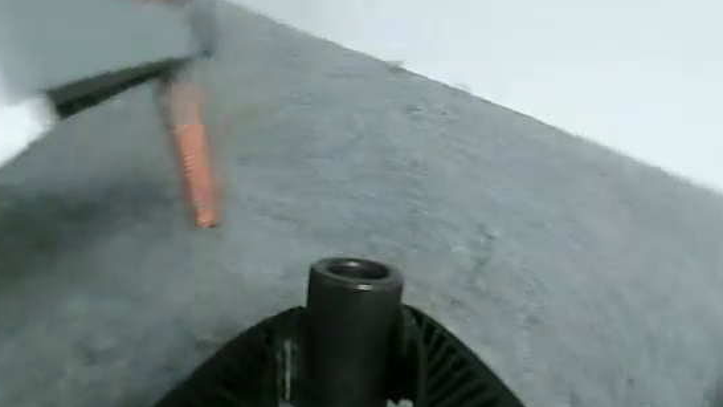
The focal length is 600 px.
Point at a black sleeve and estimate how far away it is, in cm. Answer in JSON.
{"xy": [348, 341], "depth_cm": 11.8}
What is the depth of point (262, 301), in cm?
27.6
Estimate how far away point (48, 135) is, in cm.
35.3
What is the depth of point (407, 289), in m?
0.30
